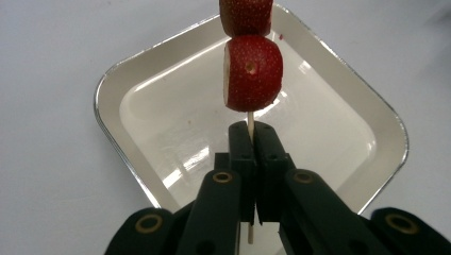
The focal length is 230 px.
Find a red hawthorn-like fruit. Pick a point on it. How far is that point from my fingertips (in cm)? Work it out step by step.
Where the fingertips would meet: pixel (245, 142), depth ≈ 11.4 cm
Red hawthorn-like fruit: pixel (252, 55), depth ≈ 8.3 cm
Ahead = object depth - fingertip depth = 8.3 - 11.4 = -3.1 cm
Right of the fingertips ≈ 0.0 cm
Down from the fingertips ≈ -3.3 cm
Straight-line distance = sqrt(ahead^2 + right^2 + down^2) = sqrt((-3.1)^2 + 0.0^2 + (-3.3)^2) = 4.5 cm
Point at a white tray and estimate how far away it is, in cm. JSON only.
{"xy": [165, 118], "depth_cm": 14.3}
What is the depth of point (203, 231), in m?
0.05
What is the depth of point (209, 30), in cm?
16.1
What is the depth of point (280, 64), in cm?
8.7
